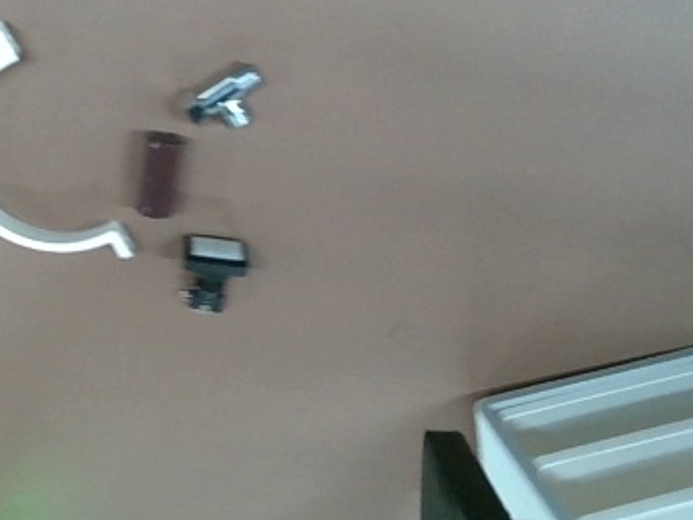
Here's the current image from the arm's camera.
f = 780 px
What do the fingertips have to move, sideways, up/down and forward/back, to reach the brown cylinder @ (163, 147) in m? Return JSON. Use signs: + is left and up and forward. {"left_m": 0.049, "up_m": 0.051, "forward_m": 0.415}
